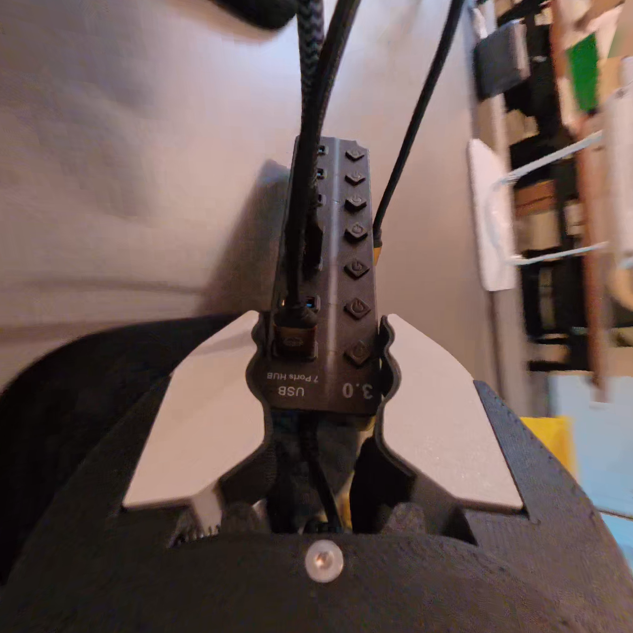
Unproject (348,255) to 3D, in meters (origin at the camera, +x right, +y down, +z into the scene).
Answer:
(0.015, -0.026, 0.148)

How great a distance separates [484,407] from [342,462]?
145mm

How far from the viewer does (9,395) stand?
110mm

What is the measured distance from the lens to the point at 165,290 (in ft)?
0.514

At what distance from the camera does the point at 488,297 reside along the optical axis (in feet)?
1.628

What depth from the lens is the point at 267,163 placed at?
210mm

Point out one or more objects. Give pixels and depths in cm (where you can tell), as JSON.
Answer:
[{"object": "hub", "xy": [338, 250], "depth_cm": 14.9}, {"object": "thin cable", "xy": [418, 116]}, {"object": "brown plug", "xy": [294, 337], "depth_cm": 11.3}, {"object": "smooth black cable", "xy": [338, 53]}]

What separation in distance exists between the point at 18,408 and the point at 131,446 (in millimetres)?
66

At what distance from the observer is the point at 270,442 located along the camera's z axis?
7.2 cm

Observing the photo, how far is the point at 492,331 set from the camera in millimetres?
504

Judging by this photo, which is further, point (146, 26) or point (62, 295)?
point (146, 26)

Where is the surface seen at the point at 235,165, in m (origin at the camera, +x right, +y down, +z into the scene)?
(-0.045, -0.085, 0.193)

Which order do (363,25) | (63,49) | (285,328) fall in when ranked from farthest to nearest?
(363,25) → (63,49) → (285,328)

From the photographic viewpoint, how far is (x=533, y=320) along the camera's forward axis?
179.5 cm

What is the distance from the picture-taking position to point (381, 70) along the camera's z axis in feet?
1.058

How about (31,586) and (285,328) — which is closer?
(31,586)

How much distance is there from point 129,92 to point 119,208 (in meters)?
0.055

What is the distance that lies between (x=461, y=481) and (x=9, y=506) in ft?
0.435
